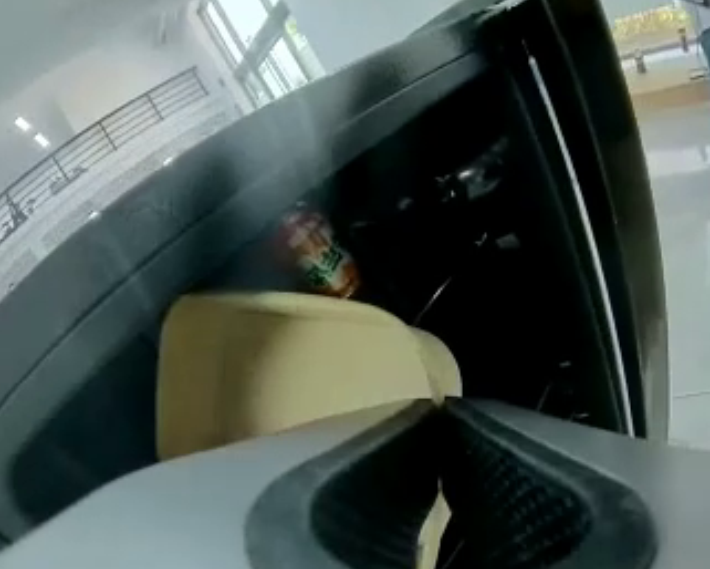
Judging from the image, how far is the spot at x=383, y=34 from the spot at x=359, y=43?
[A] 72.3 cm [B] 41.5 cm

[B] 41.5 cm

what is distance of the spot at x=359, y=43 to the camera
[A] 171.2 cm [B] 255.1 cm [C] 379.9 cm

[C] 379.9 cm

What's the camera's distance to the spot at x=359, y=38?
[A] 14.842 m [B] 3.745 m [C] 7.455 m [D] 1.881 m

[B] 3.745 m

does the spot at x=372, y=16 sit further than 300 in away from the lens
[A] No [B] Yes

[A] No

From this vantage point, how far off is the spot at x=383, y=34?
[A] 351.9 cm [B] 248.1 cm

[A] 351.9 cm

